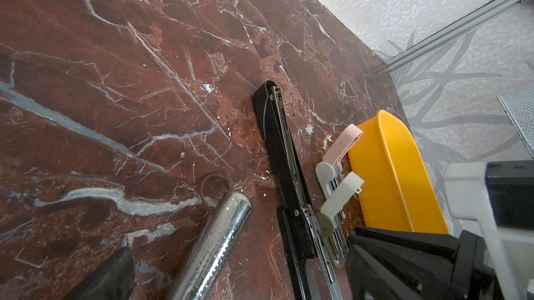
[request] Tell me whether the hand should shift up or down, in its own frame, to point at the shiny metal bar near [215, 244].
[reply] down
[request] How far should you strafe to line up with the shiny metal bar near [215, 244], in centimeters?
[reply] 1.5 centimeters left
